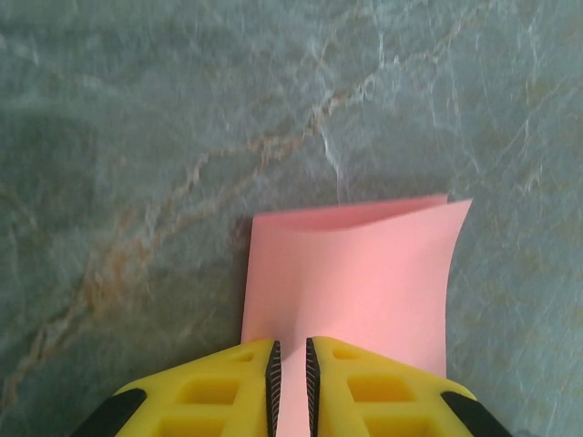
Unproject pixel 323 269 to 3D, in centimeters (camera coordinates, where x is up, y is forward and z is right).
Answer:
(-1.5, 10.6, 1.1)

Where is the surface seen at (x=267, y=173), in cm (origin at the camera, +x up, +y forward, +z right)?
(1.1, 8.9, -0.5)

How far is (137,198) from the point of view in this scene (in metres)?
0.07

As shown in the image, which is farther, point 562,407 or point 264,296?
point 562,407

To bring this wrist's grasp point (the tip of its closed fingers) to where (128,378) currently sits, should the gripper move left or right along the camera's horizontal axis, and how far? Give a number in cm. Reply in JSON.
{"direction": "left", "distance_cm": 3.4}

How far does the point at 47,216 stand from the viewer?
62 millimetres

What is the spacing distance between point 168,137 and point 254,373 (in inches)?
1.99

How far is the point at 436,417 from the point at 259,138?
0.07m

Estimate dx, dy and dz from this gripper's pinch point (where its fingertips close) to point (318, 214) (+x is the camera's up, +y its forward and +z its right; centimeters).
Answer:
(3.6, 0.7, 0.8)

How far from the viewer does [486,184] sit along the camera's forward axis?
0.16 meters

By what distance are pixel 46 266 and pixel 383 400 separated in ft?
0.23

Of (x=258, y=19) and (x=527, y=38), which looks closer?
(x=258, y=19)

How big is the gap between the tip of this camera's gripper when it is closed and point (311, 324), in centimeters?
1.3

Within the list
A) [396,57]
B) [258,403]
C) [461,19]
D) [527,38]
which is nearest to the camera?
[258,403]

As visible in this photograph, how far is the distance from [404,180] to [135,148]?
8.7cm

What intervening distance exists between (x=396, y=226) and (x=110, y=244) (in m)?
0.09

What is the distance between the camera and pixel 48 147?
62 mm

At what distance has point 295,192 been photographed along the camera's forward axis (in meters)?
0.10

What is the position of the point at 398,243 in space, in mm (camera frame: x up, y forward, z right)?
(-8, 125, 39)

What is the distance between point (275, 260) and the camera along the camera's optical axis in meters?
0.09

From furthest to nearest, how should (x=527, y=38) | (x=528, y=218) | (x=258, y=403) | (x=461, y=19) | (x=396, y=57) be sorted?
(x=528, y=218) > (x=527, y=38) > (x=461, y=19) > (x=396, y=57) > (x=258, y=403)

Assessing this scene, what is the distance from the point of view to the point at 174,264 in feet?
0.25

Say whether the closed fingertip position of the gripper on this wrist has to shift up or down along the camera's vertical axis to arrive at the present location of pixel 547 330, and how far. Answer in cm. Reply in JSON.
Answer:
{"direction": "down", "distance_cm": 3.7}

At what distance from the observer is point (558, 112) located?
20.4 centimetres

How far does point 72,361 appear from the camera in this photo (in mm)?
67

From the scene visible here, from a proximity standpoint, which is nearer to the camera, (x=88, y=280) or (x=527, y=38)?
(x=88, y=280)
